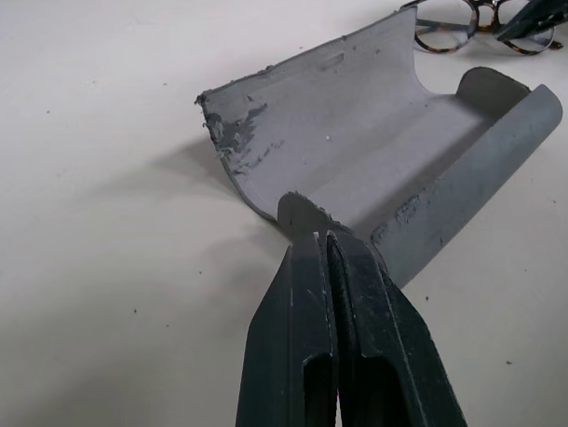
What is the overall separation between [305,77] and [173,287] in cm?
11.4

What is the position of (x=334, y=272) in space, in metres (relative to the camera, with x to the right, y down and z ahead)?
(0.010, 0.012, 0.075)

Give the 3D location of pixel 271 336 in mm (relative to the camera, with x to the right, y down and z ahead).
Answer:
(-2, 21, 63)

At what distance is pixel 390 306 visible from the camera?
0.218 feet

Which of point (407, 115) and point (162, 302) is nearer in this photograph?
point (162, 302)

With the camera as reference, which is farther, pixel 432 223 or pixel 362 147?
pixel 362 147

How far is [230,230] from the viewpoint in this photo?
16.4cm

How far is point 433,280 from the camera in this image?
0.15m

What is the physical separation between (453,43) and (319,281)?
0.915 feet

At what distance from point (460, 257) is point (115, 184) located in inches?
6.62

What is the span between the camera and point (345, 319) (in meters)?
0.07

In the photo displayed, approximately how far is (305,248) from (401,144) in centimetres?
13.4

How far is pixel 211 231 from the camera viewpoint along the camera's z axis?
6.45 inches

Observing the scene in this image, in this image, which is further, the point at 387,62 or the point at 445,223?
the point at 387,62

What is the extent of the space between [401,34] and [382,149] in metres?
0.07

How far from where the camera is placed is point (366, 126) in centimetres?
20.0

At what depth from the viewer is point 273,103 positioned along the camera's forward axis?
169 millimetres

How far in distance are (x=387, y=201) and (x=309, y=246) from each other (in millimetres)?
93

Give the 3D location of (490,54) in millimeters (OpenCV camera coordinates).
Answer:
(157, -121, 271)

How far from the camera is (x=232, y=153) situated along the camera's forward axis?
6.54 inches

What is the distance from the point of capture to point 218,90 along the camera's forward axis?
0.15 metres
